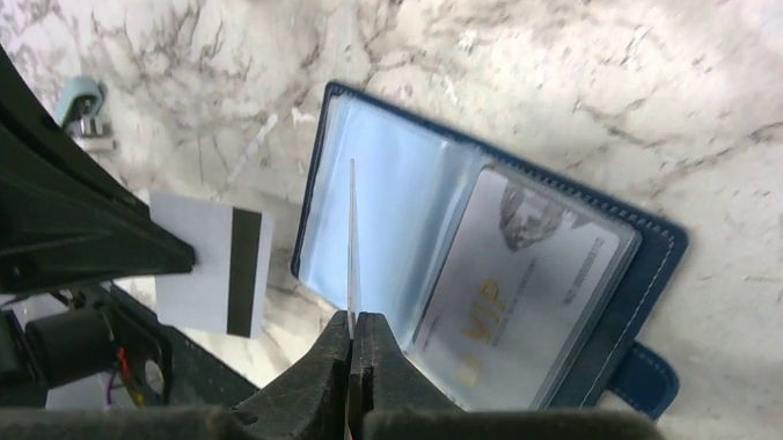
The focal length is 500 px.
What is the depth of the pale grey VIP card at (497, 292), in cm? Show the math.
Real size: about 5.7 cm
Opposite edges: (444, 267), (584, 334)
Size in pixels = sqrt((584 - 444)^2 + (334 - 267)^2) = 155 px
Depth = focal length * real size / size in pixels = 500 * 5.7 / 155 = 18.4 cm
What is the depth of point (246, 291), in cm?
24.1
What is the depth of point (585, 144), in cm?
16.5
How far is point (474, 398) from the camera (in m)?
0.205
